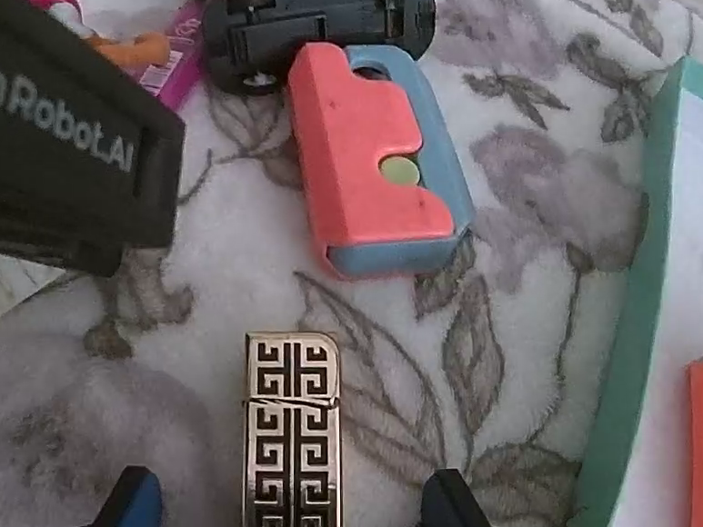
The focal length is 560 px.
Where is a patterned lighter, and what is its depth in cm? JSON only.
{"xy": [293, 524], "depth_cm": 10.3}
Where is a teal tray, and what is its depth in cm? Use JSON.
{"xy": [623, 418], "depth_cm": 10.3}
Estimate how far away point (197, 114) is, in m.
0.159
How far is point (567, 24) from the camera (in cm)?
17.0
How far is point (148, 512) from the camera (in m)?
0.104
